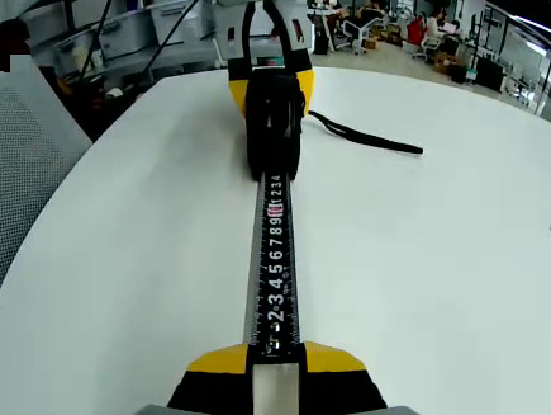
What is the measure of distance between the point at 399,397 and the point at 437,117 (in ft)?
1.292

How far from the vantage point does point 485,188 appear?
0.229 m

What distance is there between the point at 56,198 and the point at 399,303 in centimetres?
34.5

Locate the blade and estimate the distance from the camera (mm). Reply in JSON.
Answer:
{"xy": [276, 265], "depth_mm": 155}

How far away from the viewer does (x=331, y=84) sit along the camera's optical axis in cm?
42.4

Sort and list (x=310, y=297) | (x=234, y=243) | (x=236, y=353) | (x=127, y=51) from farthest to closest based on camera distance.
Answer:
(x=127, y=51)
(x=234, y=243)
(x=310, y=297)
(x=236, y=353)

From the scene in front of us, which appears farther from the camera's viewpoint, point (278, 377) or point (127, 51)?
point (127, 51)

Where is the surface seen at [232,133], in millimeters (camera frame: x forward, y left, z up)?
(297, 50, 85)

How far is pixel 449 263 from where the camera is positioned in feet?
0.546

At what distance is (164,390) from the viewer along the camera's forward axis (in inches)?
4.39

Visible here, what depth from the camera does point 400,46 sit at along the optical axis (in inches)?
165.73

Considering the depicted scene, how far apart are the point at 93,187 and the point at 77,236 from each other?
70mm

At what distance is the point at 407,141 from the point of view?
0.288m

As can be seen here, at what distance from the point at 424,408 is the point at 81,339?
0.214 m

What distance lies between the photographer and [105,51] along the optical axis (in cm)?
103.0

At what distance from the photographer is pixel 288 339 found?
12.2 centimetres

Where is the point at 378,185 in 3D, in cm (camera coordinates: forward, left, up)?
(22.8, -9.2, 2.0)
